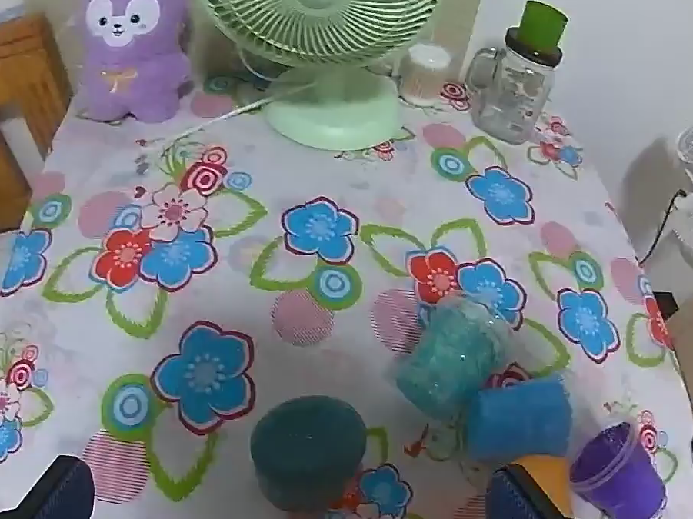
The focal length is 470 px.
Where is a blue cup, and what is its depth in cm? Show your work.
Pixel: (309, 442)
Edges: (251, 453), (364, 453)
Size in the image = 364 - 251 = 113 px
Actual size: about 6.1 cm
Depth = focal length * actual size / size in the image = 470 * 6.1 / 113 = 25.4 cm
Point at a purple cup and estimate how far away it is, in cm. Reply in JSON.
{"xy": [612, 474], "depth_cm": 27.5}
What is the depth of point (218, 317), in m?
0.405
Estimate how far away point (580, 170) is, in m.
0.518
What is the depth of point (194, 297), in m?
0.414
